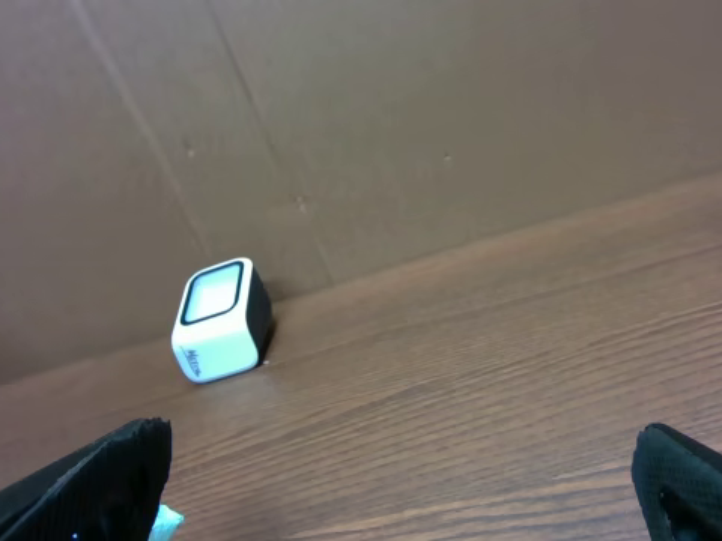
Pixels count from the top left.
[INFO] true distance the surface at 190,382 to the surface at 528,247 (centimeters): 41.5
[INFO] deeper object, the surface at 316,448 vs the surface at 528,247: surface at 528,247
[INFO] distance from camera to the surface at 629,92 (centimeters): 52.2
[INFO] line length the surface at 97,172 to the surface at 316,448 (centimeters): 46.5
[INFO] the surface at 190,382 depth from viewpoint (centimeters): 56.6
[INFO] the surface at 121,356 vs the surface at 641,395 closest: surface at 641,395
